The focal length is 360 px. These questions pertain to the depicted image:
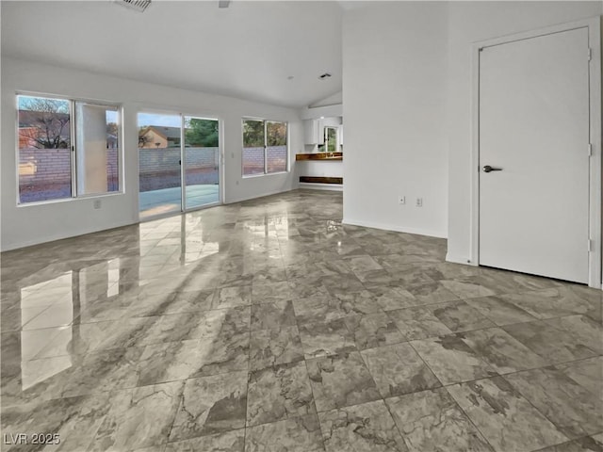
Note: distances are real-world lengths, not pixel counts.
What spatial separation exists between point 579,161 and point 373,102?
3022 mm

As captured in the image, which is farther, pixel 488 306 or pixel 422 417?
pixel 488 306

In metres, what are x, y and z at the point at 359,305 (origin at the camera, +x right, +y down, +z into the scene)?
(0.45, 0.62, 2.84)

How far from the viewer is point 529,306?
278 centimetres

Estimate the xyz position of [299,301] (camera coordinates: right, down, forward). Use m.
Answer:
(-0.02, 0.61, 2.93)

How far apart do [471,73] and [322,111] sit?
752 cm

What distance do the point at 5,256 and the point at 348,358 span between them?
4.47m

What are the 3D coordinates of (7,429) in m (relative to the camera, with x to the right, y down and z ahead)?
(-1.25, 0.87, 1.55)

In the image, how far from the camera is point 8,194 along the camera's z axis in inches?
182

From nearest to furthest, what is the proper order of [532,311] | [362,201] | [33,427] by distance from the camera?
[33,427] → [532,311] → [362,201]

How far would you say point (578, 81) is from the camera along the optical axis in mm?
3072

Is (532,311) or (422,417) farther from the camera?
(532,311)

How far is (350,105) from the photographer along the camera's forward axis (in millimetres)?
5762

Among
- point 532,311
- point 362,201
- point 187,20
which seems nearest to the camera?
point 532,311

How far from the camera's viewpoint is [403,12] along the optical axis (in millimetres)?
5082

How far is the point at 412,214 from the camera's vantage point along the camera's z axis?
17.7 ft

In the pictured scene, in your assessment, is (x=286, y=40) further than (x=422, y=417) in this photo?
Yes

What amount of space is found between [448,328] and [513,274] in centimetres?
152

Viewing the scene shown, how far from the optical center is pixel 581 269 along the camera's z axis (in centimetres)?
319

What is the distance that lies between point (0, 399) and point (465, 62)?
4389mm

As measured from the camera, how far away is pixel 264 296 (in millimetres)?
3064

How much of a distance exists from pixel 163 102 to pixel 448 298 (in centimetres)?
617

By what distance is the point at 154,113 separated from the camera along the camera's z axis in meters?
6.81
